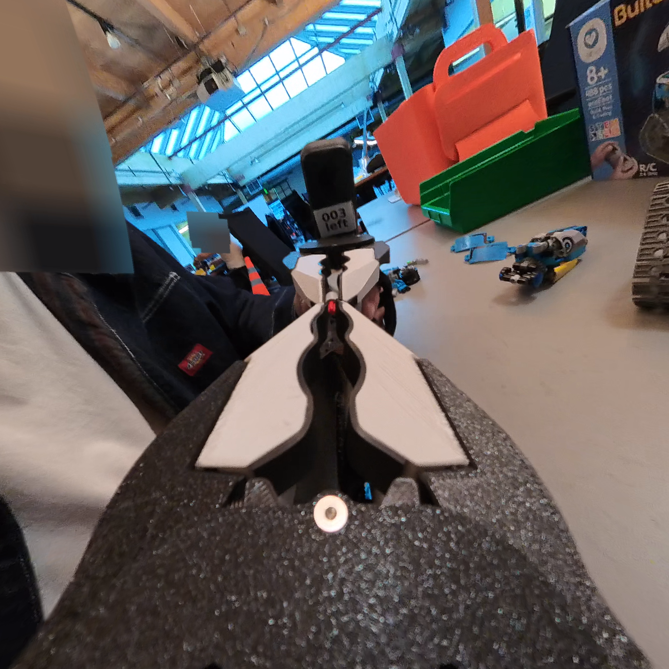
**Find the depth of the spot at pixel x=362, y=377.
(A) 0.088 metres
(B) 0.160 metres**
A

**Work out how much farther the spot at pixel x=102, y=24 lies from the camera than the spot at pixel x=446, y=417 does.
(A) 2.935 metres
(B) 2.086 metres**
A

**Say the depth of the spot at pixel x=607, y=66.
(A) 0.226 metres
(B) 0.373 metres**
B

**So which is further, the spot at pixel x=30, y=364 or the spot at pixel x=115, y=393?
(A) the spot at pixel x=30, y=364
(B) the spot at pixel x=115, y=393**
B

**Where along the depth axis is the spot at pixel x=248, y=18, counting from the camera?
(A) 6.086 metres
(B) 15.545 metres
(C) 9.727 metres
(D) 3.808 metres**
D

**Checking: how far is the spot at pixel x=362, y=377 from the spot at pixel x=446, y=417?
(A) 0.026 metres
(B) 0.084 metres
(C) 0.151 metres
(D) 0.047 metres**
A

